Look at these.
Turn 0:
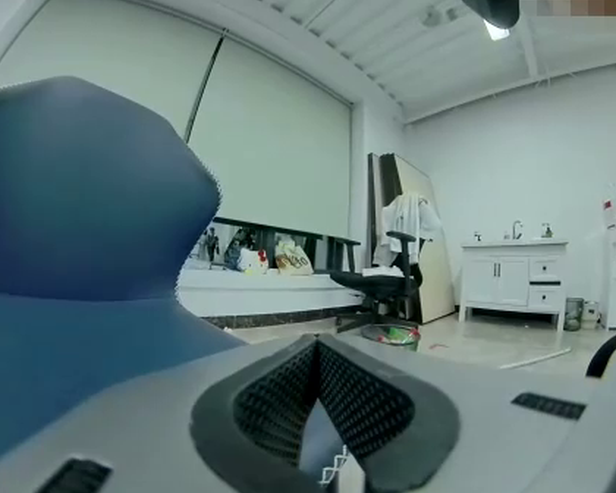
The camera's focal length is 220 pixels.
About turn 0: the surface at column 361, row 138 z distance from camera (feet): 8.1
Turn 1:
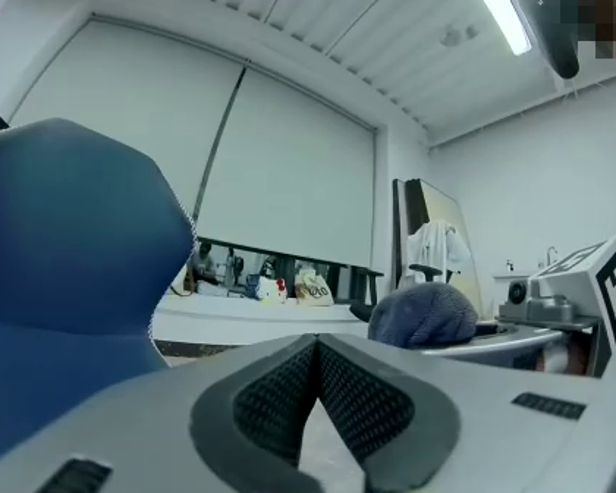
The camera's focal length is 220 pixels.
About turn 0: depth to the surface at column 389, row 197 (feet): 7.5
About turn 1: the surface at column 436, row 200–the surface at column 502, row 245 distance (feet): 3.2
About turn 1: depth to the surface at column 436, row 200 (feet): 7.4
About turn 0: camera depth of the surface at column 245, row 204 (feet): 5.9
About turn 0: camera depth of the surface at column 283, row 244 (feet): 6.8
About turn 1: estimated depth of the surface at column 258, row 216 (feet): 5.9
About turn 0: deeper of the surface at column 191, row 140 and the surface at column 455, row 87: surface at column 455, row 87
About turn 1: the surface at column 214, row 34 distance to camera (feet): 4.8
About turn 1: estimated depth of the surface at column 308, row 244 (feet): 6.6
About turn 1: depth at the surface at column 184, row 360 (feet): 4.0
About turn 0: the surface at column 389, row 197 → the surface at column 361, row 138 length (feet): 2.7
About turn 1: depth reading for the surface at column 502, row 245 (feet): 6.7
